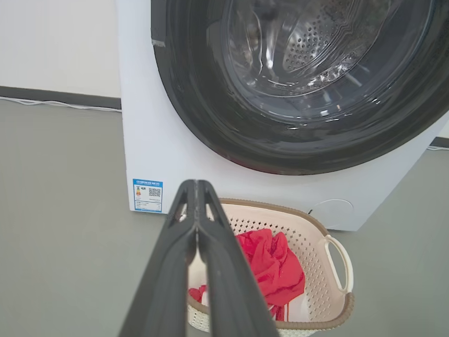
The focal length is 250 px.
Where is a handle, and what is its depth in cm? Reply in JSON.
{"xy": [329, 237], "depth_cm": 47.1}
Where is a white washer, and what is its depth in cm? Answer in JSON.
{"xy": [269, 114], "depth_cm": 44.3}
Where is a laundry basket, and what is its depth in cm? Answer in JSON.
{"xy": [324, 305], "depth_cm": 43.2}
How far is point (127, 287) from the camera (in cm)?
50.3
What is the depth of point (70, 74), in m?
1.023
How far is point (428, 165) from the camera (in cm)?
97.8
